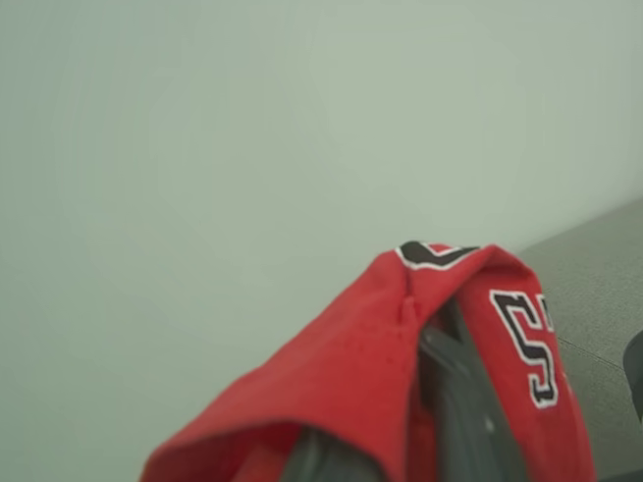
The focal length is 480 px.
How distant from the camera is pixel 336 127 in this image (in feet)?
1.709

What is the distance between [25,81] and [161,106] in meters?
0.097

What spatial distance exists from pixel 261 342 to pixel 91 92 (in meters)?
0.302

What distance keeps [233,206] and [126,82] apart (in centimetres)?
14.2

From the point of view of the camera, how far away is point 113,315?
47.0cm

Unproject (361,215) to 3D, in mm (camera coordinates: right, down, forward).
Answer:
(52, -31, 574)

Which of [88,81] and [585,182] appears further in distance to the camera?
[585,182]

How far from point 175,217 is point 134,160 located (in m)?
0.062

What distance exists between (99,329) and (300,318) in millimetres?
211

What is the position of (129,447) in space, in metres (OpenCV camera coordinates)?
(-0.197, 0.216, 0.518)

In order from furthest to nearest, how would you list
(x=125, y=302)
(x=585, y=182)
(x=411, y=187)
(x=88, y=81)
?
(x=585, y=182), (x=411, y=187), (x=125, y=302), (x=88, y=81)

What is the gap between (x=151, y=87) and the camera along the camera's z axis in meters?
0.427

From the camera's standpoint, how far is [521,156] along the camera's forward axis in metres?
0.678

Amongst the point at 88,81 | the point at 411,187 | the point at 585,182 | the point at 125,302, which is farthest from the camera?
the point at 585,182

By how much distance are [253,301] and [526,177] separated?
45.7 cm

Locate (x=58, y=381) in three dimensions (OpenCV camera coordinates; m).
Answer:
(-0.236, 0.128, 0.463)

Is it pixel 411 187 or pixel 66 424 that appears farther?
pixel 411 187

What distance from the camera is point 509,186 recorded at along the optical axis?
687 mm

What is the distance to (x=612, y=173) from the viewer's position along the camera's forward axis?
32.04 inches

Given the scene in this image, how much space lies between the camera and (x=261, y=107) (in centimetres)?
47.6

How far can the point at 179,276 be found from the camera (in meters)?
0.490

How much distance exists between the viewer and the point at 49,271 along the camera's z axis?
17.04 inches

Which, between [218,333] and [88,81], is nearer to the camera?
[88,81]
